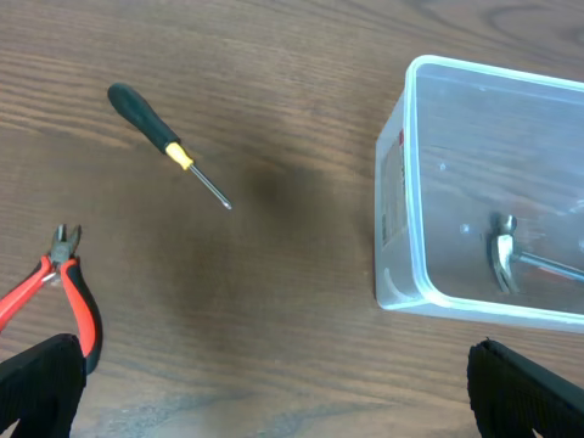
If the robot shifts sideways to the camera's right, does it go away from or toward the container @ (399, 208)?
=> toward
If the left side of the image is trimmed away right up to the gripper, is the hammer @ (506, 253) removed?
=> no
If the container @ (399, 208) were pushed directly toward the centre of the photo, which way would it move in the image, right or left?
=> left
